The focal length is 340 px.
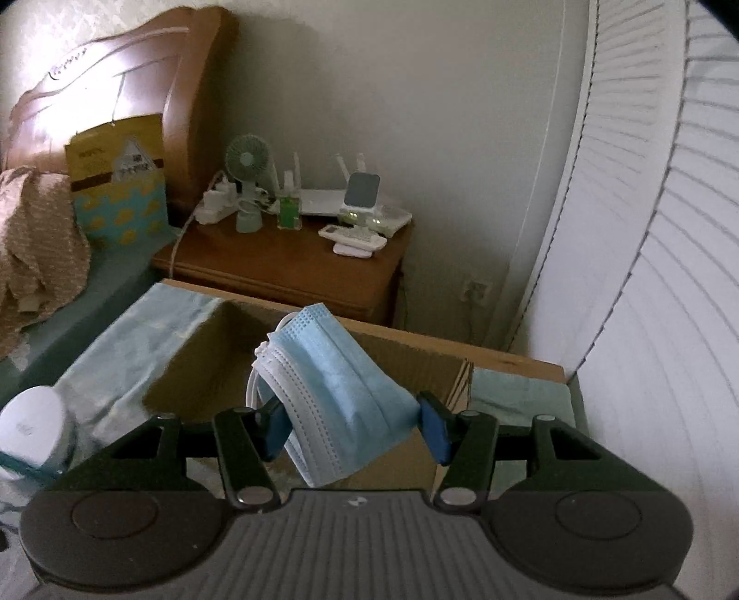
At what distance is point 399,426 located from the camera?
122mm

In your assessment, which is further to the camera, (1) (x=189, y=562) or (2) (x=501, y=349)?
(2) (x=501, y=349)

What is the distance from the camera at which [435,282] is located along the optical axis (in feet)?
3.05

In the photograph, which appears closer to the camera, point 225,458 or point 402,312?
point 225,458

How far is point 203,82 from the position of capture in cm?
61.2

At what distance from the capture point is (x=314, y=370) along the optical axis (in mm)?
130

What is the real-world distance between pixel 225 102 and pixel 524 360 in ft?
3.10

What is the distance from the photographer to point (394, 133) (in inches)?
28.71

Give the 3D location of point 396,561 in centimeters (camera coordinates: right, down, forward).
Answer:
(0.6, 3.6, 4.2)

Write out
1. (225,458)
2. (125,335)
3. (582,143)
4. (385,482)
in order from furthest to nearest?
(582,143) → (125,335) → (385,482) → (225,458)

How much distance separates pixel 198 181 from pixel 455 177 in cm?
62.7

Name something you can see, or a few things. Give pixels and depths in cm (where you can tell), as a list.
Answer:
- white-lidded jar [33, 425]
- open cardboard box [416, 360]: 27.7 cm
- wooden nightstand [287, 263]: 61.2 cm

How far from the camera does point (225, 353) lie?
316 mm

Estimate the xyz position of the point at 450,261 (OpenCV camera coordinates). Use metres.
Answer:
(0.240, -0.146, 0.880)

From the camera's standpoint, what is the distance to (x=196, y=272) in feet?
1.94

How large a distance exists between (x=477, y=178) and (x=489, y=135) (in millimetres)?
110

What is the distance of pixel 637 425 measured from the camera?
215 millimetres

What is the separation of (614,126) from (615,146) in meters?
0.04
